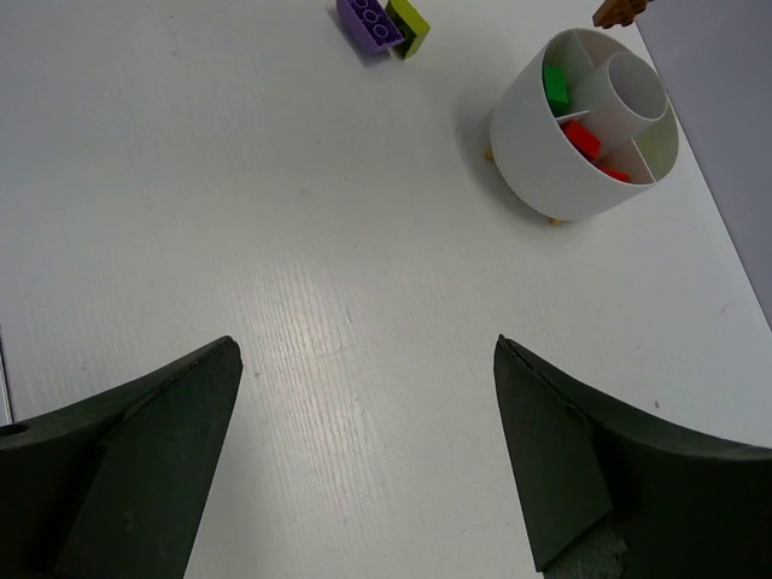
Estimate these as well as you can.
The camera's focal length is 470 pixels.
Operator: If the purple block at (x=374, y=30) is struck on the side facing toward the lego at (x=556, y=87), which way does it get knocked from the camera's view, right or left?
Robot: Left
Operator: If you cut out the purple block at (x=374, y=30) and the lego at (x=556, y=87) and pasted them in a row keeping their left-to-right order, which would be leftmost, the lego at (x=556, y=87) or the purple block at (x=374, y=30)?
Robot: The purple block
